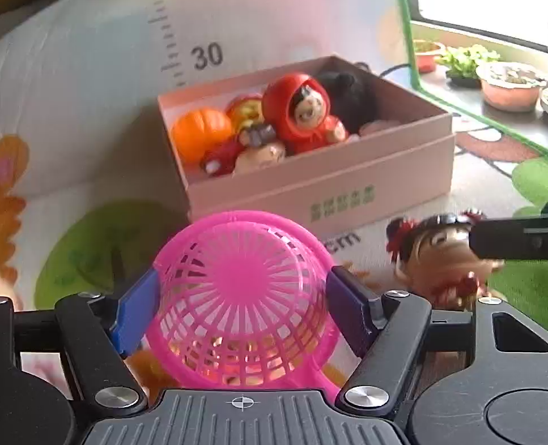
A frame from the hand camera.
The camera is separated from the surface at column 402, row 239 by 235 mm.
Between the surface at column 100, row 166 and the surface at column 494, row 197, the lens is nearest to the surface at column 494, row 197.
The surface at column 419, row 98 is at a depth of 312 mm.
